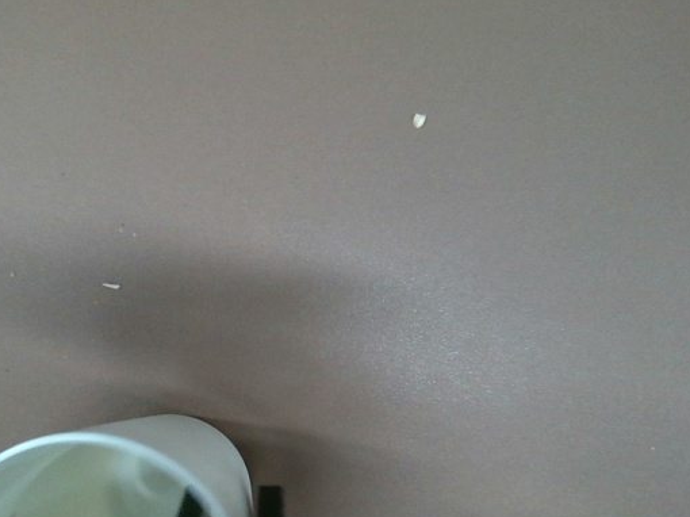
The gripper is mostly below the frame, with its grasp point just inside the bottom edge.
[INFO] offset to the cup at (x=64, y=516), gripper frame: 5 centimeters left, then 0 centimeters down, then 0 centimeters back.
